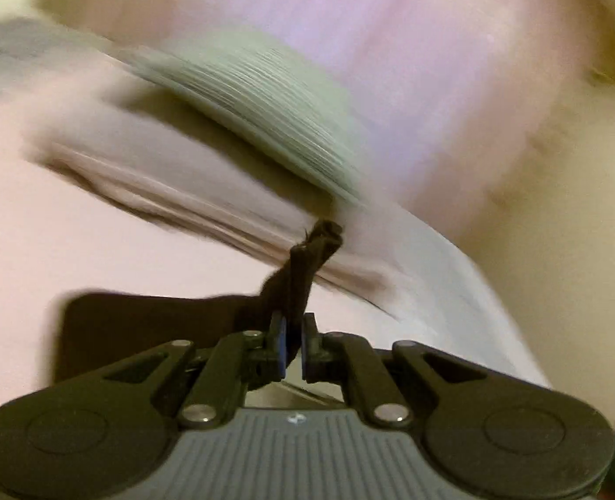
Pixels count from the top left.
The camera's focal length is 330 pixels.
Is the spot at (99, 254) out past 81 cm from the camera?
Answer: No.
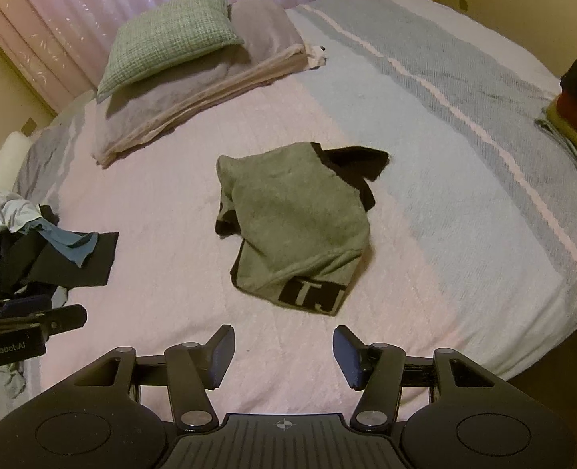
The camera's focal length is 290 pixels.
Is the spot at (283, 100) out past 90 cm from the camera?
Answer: No.
